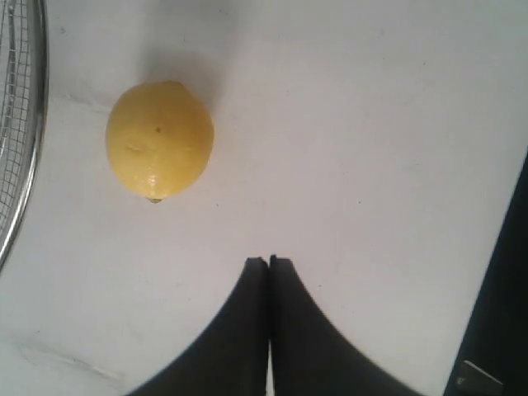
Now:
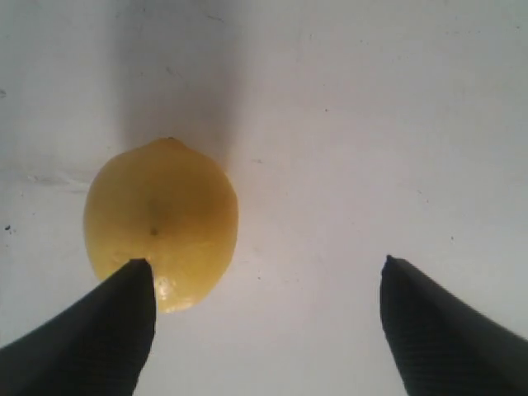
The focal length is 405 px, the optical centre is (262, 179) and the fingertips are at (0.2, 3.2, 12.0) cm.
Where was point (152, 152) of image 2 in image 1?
[164, 84]
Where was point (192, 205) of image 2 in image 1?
[185, 120]
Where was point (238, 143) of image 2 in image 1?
[222, 101]
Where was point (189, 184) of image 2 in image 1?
[186, 107]
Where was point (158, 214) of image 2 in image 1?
[162, 120]
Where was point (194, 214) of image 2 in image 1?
[185, 127]
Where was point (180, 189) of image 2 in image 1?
[179, 108]
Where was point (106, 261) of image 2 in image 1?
[120, 145]
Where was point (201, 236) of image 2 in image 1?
[188, 142]
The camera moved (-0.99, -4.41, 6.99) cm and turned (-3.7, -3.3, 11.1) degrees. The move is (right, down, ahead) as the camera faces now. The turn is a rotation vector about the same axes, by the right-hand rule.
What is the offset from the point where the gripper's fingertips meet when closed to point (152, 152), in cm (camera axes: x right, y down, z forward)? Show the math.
Match in image 1: (164, 84)
Lens distortion: small
Without the rotation = (164, 84) rotated by (3.7, 3.3, -11.1) degrees = (168, 76)
Shift in y = 76 − 152 = -76 px
Pixels from centre = 76 − 179 = -103 px
Depth = (focal length × move down − pixels from centre × move ahead) ÷ shift = (405 × (-4.41) − (-103) × 6.99) ÷ (-76) = (-1786.05 − (-719.97)) ÷ (-76) = -1066.08 ÷ (-76) = 14.0 cm
Right of the camera = (x − centre x) × depth ÷ focal length = (152 − 262) × 14.0 ÷ 405 = -3.8 cm
Down from the camera = (y − centre y) × depth ÷ focal length = (152 − 179) × 14.0 ÷ 405 = -0.9 cm
From the fingertips = (right, down, depth) − fingertips = (-3.8, -0.9, 14.0) − (0.2, 3.2, 12.0) = (-4.0, -4.1, 2.0) cm
Between the fingers? no
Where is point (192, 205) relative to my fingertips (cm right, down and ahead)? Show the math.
Match in image 1: (185, 120)
Lens distortion: small
Without the rotation = (185, 120) rotated by (3.7, 3.3, -11.1) degrees = (196, 108)
Shift in y = 108 − 205 = -97 px
Pixels from centre = 108 − 179 = -71 px
Depth = (focal length × move down − pixels from centre × move ahead) ÷ shift = (405 × (-4.41) − (-71) × 6.99) ÷ (-97) = (-1786.05 − (-496.29)) ÷ (-97) = -1289.76 ÷ (-97) = 13.3 cm
Right of the camera = (x − centre x) × depth ÷ focal length = (192 − 262) × 13.3 ÷ 405 = -2.3 cm
Down from the camera = (y − centre y) × depth ÷ focal length = (205 − 179) × 13.3 ÷ 405 = 0.9 cm
From the fingertips = (right, down, depth) − fingertips = (-2.3, 0.9, 13.3) − (0.2, 3.2, 12.0) = (-2.5, -2.3, 1.3) cm
Between the fingers? no
